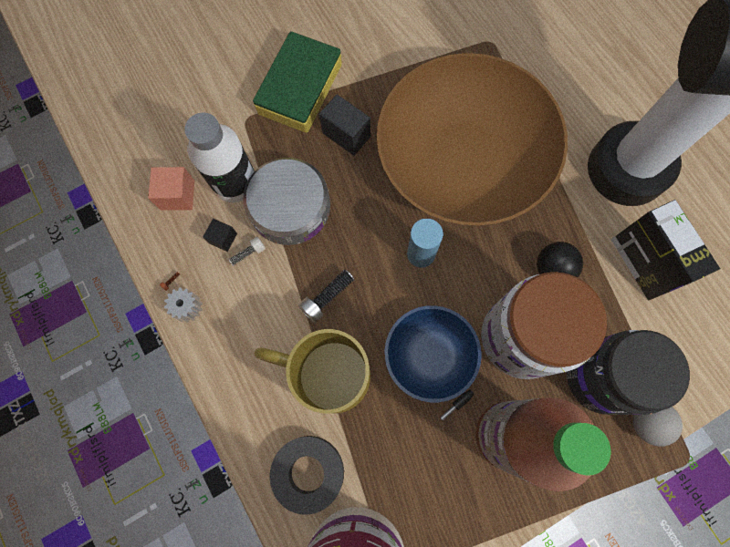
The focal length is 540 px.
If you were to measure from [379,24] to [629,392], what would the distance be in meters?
0.471

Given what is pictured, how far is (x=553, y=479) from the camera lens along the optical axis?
0.360 meters

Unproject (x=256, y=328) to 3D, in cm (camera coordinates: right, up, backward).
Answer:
(-10.8, -5.5, -54.2)

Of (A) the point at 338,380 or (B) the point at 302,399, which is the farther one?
(A) the point at 338,380

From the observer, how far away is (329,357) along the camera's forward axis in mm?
528

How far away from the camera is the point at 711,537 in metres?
1.202

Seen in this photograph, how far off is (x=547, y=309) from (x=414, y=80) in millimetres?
281

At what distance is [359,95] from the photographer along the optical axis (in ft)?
1.981

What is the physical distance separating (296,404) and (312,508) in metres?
0.094

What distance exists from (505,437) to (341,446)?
0.177m

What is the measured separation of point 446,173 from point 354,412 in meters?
0.263

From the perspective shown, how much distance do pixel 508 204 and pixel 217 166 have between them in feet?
0.935

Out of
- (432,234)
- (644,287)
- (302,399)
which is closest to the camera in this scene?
(302,399)

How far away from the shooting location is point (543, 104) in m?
0.555

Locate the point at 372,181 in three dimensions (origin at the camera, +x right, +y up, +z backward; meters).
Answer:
(0.008, 0.097, -0.578)

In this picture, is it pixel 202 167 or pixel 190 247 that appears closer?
pixel 202 167

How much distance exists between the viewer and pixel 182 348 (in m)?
0.539

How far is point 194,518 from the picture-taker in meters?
1.233

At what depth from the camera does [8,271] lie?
1.388 m

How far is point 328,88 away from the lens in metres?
0.601

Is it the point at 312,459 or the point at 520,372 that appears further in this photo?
the point at 312,459

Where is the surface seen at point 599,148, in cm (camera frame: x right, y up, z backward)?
(23.7, 12.6, -54.8)

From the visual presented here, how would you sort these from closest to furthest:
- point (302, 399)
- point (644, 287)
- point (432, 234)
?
point (302, 399) < point (432, 234) < point (644, 287)
